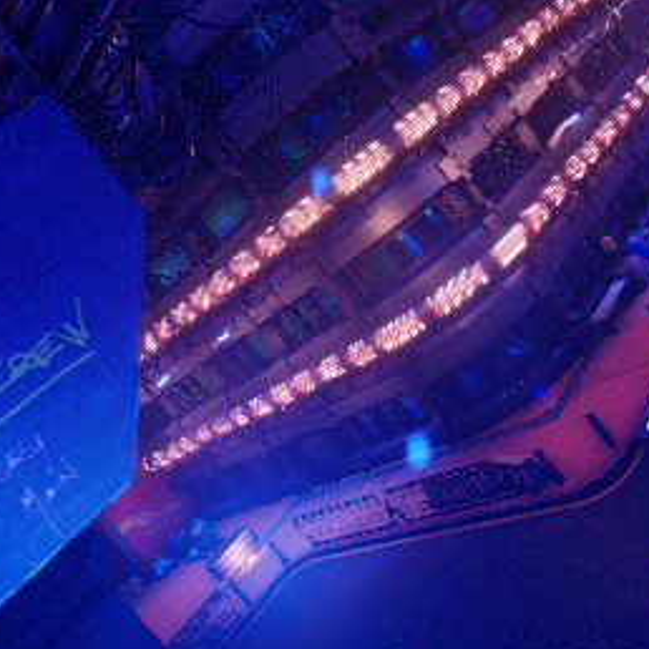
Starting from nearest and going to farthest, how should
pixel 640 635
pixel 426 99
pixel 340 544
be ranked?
pixel 640 635 < pixel 426 99 < pixel 340 544

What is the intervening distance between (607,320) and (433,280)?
569cm

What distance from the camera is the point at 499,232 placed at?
25037 millimetres

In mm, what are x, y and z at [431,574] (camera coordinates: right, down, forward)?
(2824, 6410, 20864)

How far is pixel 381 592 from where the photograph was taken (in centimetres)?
2207

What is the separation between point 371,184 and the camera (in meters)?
24.5

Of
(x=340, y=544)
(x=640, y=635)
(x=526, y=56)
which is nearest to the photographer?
(x=640, y=635)

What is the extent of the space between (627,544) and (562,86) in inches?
836

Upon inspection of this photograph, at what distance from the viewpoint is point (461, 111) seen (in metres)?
26.6

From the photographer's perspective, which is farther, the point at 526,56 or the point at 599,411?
the point at 526,56

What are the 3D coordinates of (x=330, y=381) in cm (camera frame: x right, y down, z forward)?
(32, 195, 2862)

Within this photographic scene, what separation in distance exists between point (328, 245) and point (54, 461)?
14.5m

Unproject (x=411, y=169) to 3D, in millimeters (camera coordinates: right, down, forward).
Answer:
(2741, -4791, 24471)

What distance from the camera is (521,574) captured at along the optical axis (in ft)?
58.6

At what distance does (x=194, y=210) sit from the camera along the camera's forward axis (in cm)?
2876

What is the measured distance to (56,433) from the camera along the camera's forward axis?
1276 centimetres

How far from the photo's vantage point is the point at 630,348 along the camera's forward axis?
23348 millimetres

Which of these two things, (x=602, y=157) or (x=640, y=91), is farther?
(x=640, y=91)

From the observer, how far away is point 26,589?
46.5 feet

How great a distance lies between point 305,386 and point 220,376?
6.07 metres

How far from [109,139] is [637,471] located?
14023 millimetres

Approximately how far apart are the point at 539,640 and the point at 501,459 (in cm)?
598

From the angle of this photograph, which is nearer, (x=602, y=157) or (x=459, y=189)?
(x=459, y=189)
